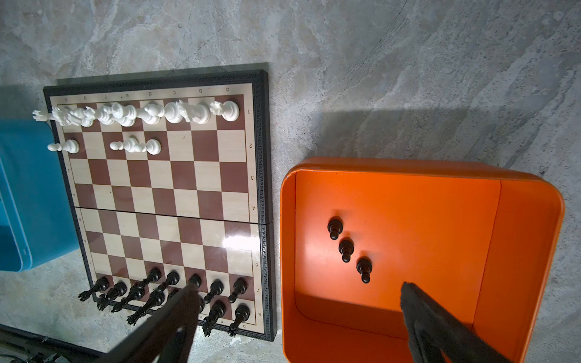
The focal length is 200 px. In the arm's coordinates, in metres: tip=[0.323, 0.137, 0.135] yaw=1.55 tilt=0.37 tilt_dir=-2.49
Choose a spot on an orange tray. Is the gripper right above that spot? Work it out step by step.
Orange tray: pixel (528, 251)
Spot straight below the gripper: (324, 207)
Offset right in the image ≈ 0.148 m
Offset up in the image ≈ -0.008 m
Image right, in the arm's axes = (cos(yaw), sin(yaw)) = (cos(1.55), sin(1.55)) = (0.021, 1.000)
Image up, in the arm's axes = (-sin(yaw), cos(yaw)) = (-1.000, 0.021)
Move = offset right × image right + offset up × image up = 0.148 × (0.021, 1.000) + (-0.008) × (-1.000, 0.021) = (0.011, 0.148) m
Goal = tip + move = (0.323, 0.137) + (0.011, 0.148) = (0.334, 0.285) m
Length of the move = √(0.011² + 0.148²) = 0.148 m
Lined up (within 0.02 m)? 0.148 ≥ 0.02, so no
